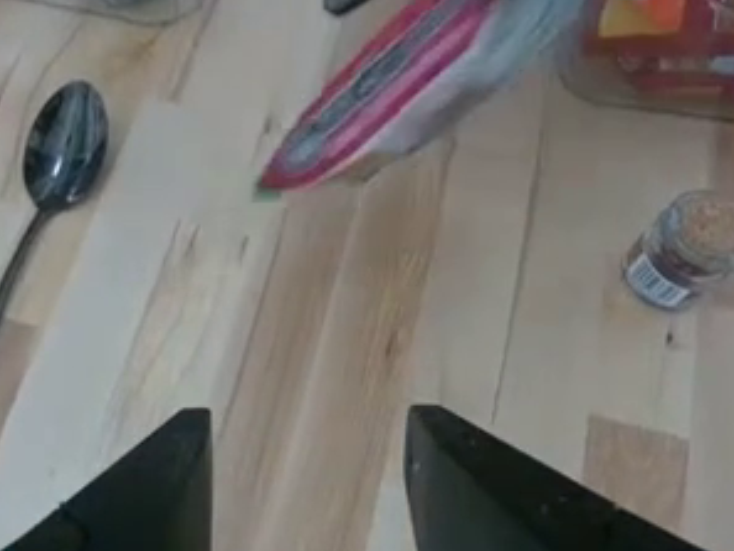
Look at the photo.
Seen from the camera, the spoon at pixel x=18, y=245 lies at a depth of 0.394 m.
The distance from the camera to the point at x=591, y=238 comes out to 0.437 m.
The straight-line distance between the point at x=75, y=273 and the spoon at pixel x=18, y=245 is 0.035 m.
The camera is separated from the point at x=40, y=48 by 0.453 m.
